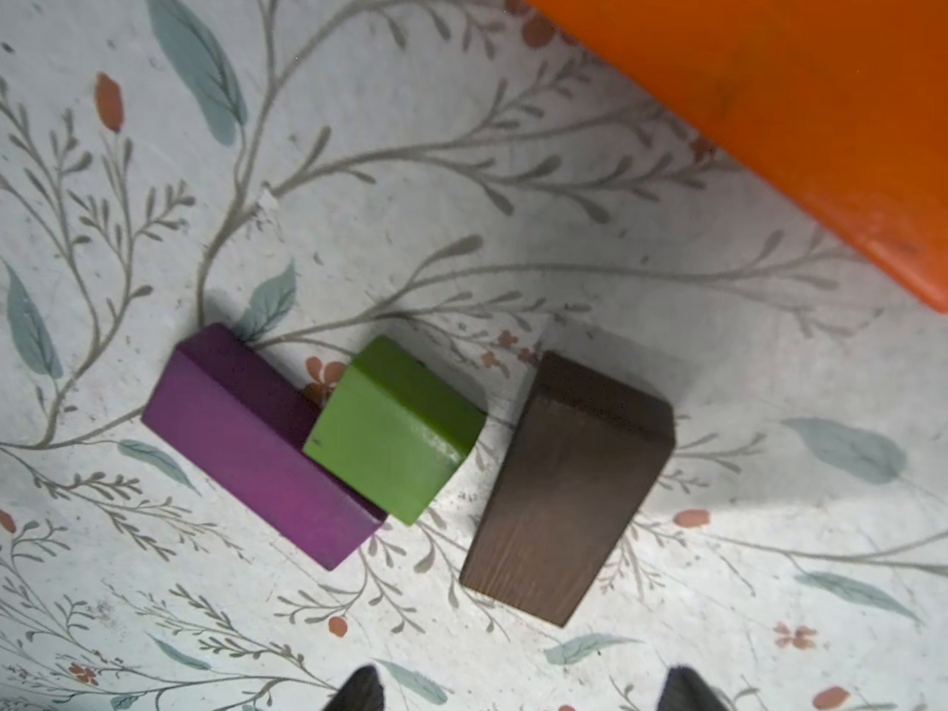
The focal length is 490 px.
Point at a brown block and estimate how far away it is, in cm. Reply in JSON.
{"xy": [568, 491], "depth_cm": 10.4}
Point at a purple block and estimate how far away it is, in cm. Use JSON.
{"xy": [258, 445], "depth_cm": 11.6}
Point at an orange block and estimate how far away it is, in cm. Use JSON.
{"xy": [876, 125], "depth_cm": 6.4}
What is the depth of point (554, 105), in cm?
8.3
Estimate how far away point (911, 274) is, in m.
0.072
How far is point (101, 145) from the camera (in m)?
0.103
